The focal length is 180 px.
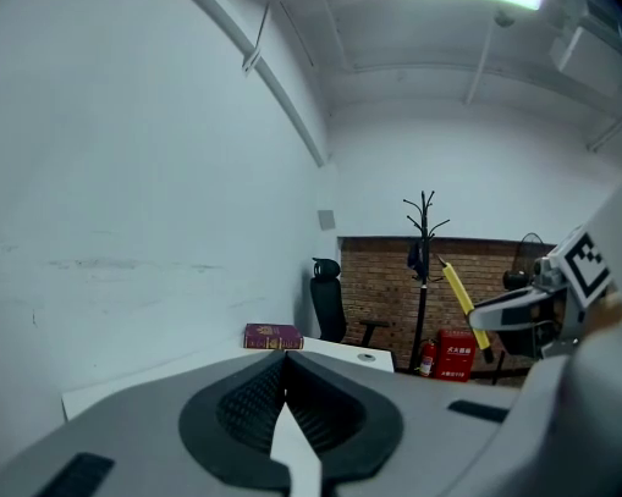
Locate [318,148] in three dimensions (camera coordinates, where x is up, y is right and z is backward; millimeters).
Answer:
(945, 86, -1647)

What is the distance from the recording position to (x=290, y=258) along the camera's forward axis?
121.7cm

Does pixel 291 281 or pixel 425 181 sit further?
pixel 425 181

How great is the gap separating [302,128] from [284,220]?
2.704 ft

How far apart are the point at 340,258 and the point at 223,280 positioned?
158.6 centimetres

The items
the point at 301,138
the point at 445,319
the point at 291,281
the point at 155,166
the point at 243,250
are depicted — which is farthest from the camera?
the point at 445,319

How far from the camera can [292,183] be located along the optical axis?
1.261 meters

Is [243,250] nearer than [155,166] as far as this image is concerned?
No

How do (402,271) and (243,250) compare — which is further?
(402,271)

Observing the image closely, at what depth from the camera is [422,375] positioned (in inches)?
60.38

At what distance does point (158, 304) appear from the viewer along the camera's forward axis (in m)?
0.384

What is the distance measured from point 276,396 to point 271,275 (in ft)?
3.035

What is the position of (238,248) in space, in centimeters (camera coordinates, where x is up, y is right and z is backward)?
(0.2, -29.7, -72.6)

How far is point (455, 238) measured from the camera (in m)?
1.733

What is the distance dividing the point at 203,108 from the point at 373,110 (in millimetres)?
2315

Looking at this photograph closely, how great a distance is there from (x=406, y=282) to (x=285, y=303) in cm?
138.1

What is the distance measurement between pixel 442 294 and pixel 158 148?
2396 millimetres

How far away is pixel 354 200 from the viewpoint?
1937mm

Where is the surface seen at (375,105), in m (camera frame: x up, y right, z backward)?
(1.845, 0.880, -2.058)

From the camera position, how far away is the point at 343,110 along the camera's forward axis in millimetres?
2140

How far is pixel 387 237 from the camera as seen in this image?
1.875 metres

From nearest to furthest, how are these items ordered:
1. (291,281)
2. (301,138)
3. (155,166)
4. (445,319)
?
(155,166) → (291,281) → (301,138) → (445,319)

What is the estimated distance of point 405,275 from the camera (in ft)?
6.168
